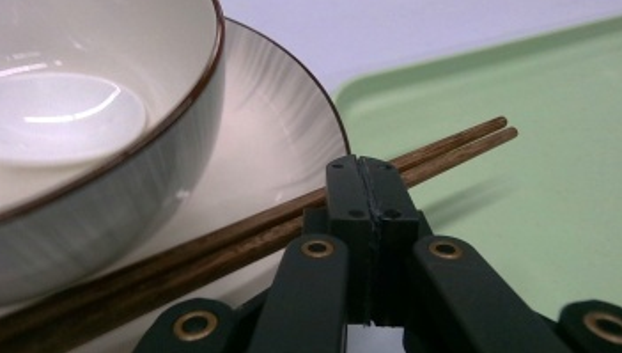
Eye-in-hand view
Say the depth of the surface at (107, 23). Tell me briefly. -> Around 13.3cm.
bowl visible? -> Yes
